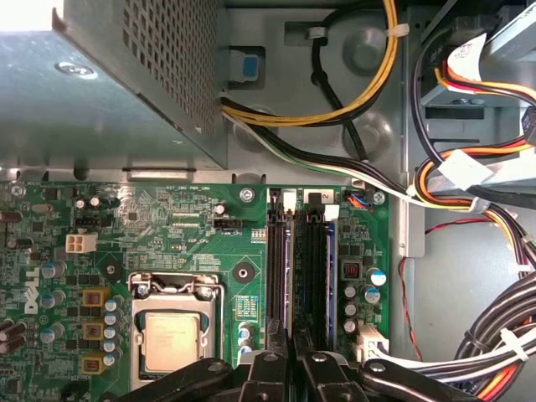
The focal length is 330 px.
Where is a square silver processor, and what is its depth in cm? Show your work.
Location: (171, 339)
Opposite edges: (144, 342), (198, 343)
Apparent size = sqrt((198 - 144)^2 + (343 - 342)^2) = 54 px
Physical size ≈ 3.0 cm
Depth = focal length * physical size / apparent size = 330 * 3.0 / 54 = 18.3 cm
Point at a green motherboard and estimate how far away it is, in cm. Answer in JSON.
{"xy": [167, 234], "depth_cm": 18.6}
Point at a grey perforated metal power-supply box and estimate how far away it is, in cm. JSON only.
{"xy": [126, 84], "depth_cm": 6.7}
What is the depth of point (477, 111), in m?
0.19
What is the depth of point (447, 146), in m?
0.19
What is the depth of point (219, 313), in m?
0.18
